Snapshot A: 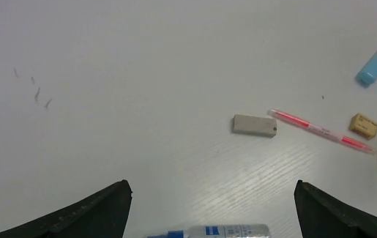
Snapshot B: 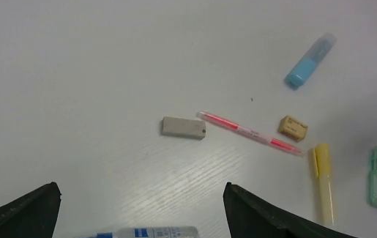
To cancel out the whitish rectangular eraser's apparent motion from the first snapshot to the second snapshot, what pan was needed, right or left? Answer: left
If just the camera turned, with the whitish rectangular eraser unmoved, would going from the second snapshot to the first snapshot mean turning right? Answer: no
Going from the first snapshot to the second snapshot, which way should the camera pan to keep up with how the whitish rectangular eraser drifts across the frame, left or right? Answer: left
